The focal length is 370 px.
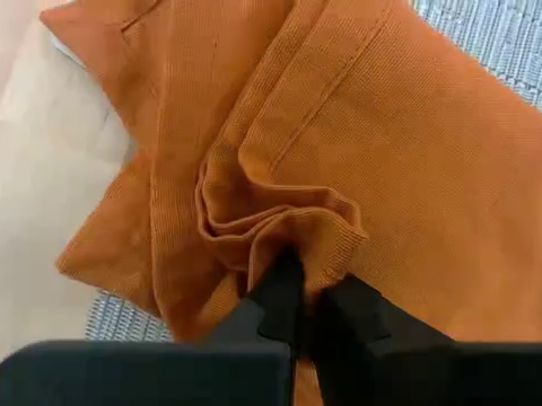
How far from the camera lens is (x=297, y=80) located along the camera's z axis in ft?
0.347

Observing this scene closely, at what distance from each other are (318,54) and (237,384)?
95 millimetres

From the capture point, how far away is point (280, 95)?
10.5 centimetres

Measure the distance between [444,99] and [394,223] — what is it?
0.042 meters

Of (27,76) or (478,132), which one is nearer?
(27,76)

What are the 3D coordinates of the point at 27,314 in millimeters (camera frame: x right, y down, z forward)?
(-68, 31, 100)

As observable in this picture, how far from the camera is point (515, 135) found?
0.123 metres

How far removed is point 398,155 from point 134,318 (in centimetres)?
9.4

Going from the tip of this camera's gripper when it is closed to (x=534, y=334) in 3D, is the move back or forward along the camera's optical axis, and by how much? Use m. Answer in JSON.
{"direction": "forward", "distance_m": 0.019}

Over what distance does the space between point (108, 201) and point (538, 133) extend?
0.460 ft

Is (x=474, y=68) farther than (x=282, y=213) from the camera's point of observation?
Yes

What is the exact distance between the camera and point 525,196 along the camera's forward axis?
12.5cm

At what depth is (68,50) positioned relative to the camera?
0.331ft

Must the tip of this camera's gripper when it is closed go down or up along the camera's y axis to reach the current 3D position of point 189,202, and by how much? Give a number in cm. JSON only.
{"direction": "up", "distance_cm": 2.0}

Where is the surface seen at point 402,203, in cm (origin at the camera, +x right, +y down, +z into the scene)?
(4.1, 0.0, 11.4)

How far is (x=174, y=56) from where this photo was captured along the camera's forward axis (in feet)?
0.331

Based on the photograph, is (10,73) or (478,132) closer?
(10,73)

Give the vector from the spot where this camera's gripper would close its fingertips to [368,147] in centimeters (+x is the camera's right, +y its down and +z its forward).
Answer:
(2.0, -3.7, 0.2)

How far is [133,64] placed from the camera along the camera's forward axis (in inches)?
4.02

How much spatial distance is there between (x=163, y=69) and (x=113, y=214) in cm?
4.3

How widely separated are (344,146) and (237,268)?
48 mm

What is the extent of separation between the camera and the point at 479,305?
0.122 meters

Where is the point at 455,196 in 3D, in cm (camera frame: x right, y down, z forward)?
(6.0, -0.2, 11.8)

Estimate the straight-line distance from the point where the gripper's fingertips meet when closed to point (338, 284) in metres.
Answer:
0.029

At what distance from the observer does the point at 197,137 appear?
10.3 cm
